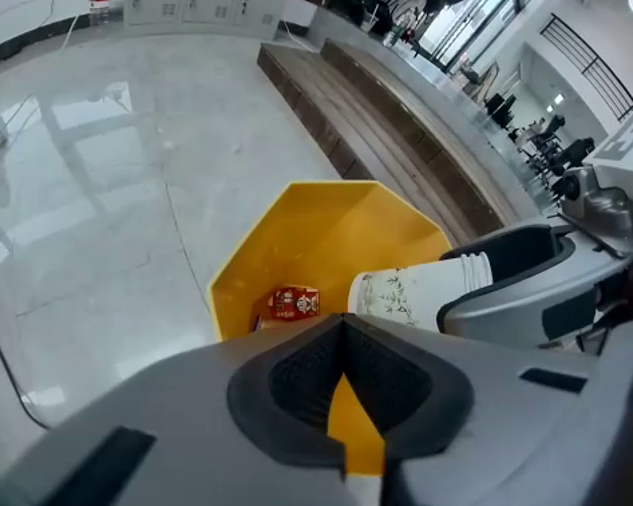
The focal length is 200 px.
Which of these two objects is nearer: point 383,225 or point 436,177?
point 383,225

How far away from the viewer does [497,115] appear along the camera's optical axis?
3739 millimetres

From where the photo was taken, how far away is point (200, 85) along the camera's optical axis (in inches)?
21.09

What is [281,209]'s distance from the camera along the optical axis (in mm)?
163

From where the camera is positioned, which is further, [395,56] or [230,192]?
[395,56]

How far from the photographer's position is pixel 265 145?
1.774ft

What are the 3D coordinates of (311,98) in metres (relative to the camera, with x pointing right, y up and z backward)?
(-0.029, 0.525, -0.565)

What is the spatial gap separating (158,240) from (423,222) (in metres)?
0.46

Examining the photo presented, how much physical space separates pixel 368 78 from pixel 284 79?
390 mm

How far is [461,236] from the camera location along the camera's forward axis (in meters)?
0.57

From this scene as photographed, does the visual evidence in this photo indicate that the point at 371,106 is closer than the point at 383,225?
No

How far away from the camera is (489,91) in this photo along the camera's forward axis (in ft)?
11.16

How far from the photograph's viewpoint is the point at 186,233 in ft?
1.24

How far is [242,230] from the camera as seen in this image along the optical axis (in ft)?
1.40

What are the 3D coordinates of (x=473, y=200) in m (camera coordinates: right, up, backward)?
(0.574, 0.176, -0.594)

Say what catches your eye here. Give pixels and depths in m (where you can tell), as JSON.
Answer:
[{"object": "bin", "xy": [307, 237]}, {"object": "cup", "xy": [422, 285], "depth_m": 0.130}]

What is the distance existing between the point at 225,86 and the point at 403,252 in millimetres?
850

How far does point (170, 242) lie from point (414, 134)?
871 millimetres
